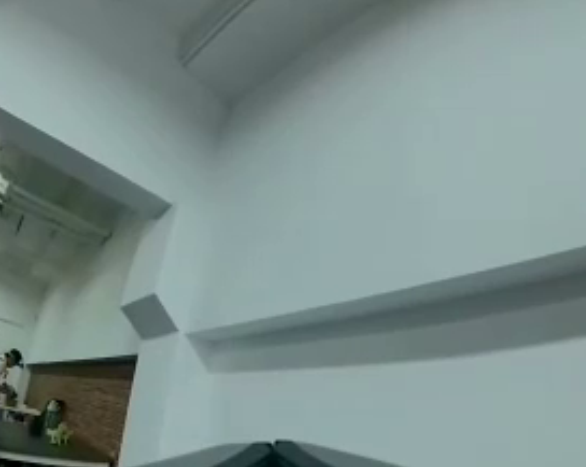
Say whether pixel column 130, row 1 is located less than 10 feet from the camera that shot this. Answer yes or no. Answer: yes
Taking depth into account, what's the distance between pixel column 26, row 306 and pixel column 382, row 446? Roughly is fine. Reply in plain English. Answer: In the real scene, pixel column 26, row 306 and pixel column 382, row 446 are separated by 22 feet, point to point.
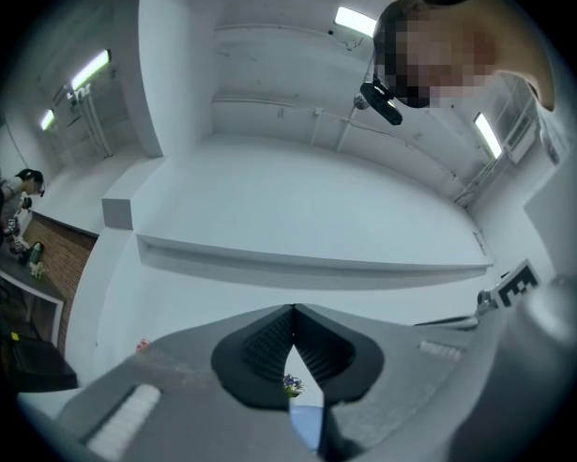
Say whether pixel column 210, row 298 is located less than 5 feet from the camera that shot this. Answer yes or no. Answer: yes
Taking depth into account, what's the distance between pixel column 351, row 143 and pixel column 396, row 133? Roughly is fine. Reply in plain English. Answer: In the real scene, pixel column 351, row 143 and pixel column 396, row 133 are separated by 3 feet, point to point.
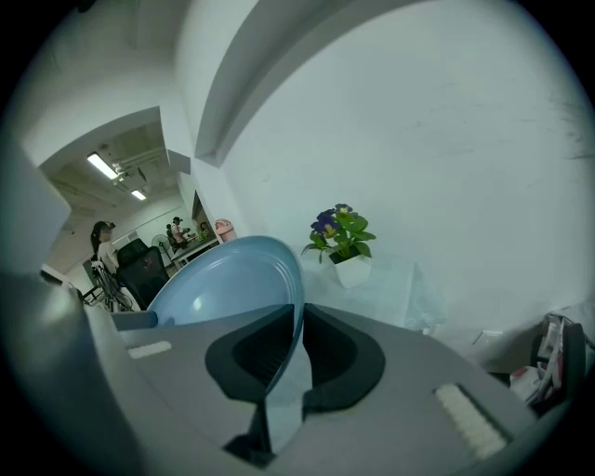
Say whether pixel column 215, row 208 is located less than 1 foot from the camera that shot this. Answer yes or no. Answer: no
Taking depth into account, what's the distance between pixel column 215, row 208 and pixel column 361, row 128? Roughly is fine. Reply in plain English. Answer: In the real scene, pixel column 215, row 208 and pixel column 361, row 128 are separated by 3 feet, point to point.
